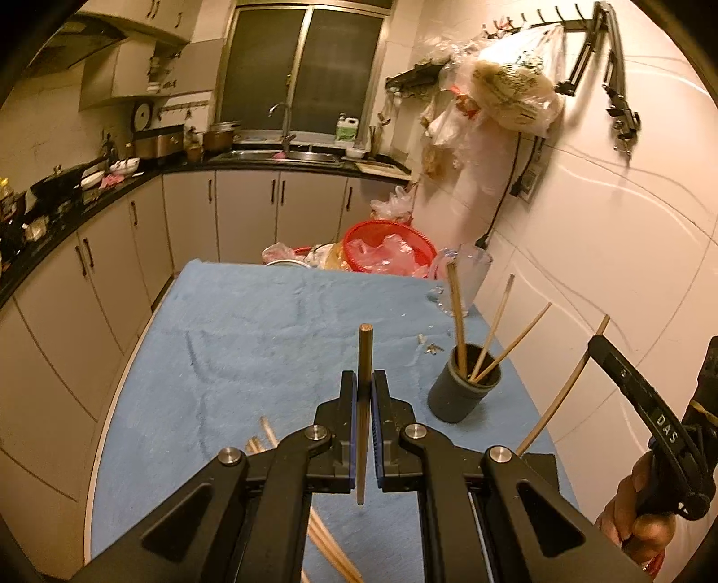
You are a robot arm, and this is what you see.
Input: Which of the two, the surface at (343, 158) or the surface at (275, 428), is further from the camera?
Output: The surface at (343, 158).
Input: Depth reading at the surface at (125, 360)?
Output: 98.8 cm.
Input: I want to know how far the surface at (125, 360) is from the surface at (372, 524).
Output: 138.8 cm.
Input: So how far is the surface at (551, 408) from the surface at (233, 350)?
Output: 42.3 cm.
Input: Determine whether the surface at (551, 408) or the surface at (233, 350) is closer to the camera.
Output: The surface at (551, 408).
